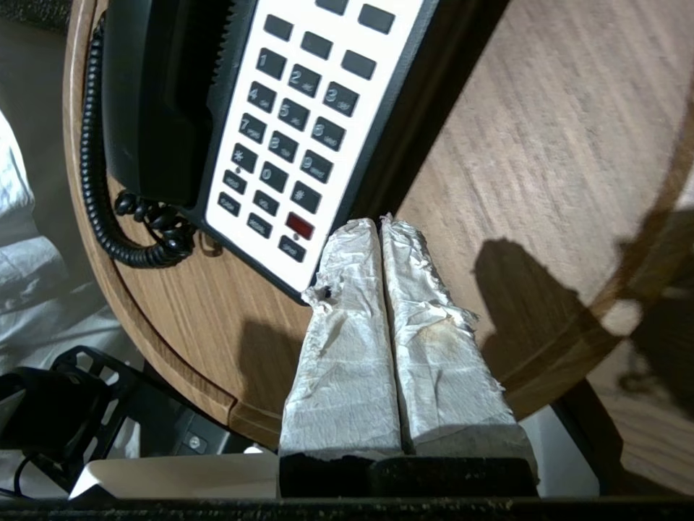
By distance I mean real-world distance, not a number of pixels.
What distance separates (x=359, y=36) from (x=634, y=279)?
0.463 ft

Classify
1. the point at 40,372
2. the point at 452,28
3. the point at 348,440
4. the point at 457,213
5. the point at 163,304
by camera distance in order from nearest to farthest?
the point at 348,440
the point at 452,28
the point at 457,213
the point at 163,304
the point at 40,372

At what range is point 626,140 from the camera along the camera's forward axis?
175 millimetres

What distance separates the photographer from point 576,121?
0.18m

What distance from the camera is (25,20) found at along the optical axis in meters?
0.46

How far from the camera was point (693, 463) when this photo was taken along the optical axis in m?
0.70

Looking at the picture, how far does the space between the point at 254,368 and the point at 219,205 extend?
0.11m

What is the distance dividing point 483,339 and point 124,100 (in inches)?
8.02

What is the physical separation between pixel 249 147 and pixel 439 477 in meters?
0.19

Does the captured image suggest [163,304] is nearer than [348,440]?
No

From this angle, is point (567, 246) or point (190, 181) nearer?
point (567, 246)

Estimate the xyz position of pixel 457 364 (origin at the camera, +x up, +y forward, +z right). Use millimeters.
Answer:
(-19, 85, 20)

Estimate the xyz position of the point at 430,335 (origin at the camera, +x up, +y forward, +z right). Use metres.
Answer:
(-0.014, 0.089, 0.016)

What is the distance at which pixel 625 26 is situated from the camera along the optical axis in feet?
0.56

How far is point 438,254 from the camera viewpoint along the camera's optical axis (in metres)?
0.22

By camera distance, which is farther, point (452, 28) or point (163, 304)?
point (163, 304)

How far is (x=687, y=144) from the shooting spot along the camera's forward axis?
0.544ft

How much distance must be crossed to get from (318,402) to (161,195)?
7.92 inches

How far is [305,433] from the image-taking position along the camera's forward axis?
0.243 ft

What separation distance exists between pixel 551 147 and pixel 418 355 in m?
0.14

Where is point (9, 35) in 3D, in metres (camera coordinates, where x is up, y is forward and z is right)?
(0.225, 0.453, -0.338)

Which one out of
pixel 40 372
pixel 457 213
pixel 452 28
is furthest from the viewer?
pixel 40 372

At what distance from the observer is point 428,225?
0.22 meters
